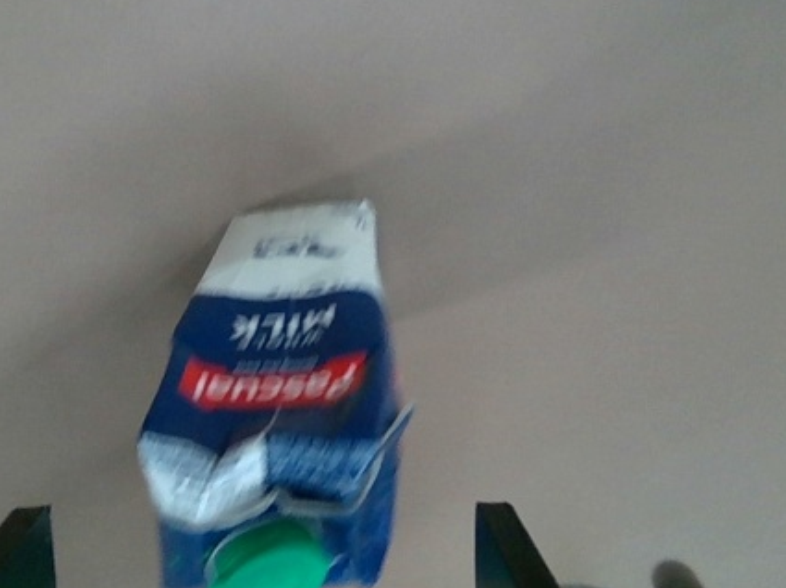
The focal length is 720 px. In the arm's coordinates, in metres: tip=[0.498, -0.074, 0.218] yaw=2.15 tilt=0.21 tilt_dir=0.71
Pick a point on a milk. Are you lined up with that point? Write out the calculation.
Milk: at (282, 437)
Spot straight below the gripper: (266, 461)
Gap right in the picture ~ 0.004 m
Gap up in the picture ~ 0.004 m
Picture right, in the arm's axes = (cos(yaw), sin(yaw)) = (cos(2.15), sin(2.15)) = (-0.547, 0.837)
Picture up, in the arm's axes = (-sin(yaw), cos(yaw)) = (-0.837, -0.547)
Move = gap right * picture right + gap up * picture up = 0.004 * (-0.547, 0.837) + 0.004 * (-0.837, -0.547) = (-0.006, 0.001) m
New position = tip + move = (0.498, -0.074) + (-0.006, 0.001) = (0.492, -0.073) m
Distance to move = sqrt((-0.006)**2 + 0.001**2) = 0.006 m
Lined up (within 0.02 m)? 0.006 < 0.02, so yes
